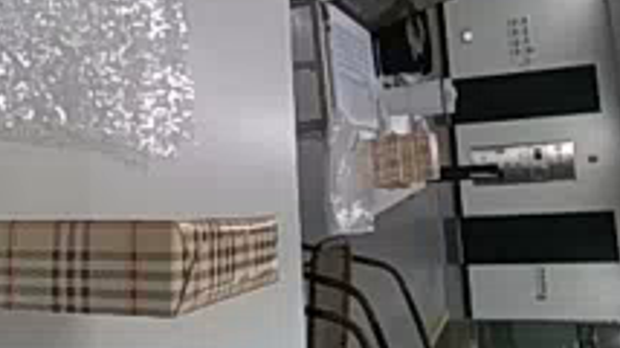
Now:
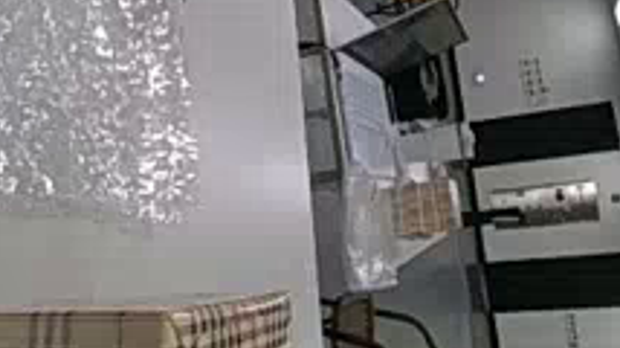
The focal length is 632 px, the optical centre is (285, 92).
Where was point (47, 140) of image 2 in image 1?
[60, 75]
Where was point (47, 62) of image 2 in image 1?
[60, 2]
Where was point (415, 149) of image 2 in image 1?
[398, 102]
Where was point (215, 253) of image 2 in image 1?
[206, 188]
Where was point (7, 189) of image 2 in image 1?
[25, 117]
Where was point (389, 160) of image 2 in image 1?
[372, 112]
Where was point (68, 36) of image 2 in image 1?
out of view
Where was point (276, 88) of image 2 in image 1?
[267, 36]
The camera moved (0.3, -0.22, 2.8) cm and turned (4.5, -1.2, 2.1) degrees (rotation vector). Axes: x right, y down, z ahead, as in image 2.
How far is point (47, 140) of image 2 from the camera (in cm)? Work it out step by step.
Match in image 1: (60, 75)
Lens distortion: small
Corrected for the turn = (60, 75) rotated by (-4.5, 1.2, -2.1) degrees = (75, 133)
Shift in x = 75 - 47 = 28 px
Pixels from centre = 75 - 285 = -210 px
Depth = (focal length * move right - pixels from centre * move ahead) / shift = (632 * 0.3 - (-210) * 2.8) / 28 = (189.6 - (-588)) / 28 = 777.6 / 28 = 27.8 cm
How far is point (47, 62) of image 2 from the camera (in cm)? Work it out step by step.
Match in image 1: (60, 2)
Lens distortion: small
Corrected for the turn = (60, 2) rotated by (-4.5, 1.2, -2.1) degrees = (74, 61)
Shift in x = 74 - 47 = 27 px
Pixels from centre = 74 - 285 = -211 px
Depth = (focal length * move right - pixels from centre * move ahead) / shift = (632 * 0.3 - (-211) * 2.8) / 27 = (189.6 - (-590.8)) / 27 = 780.4 / 27 = 28.9 cm
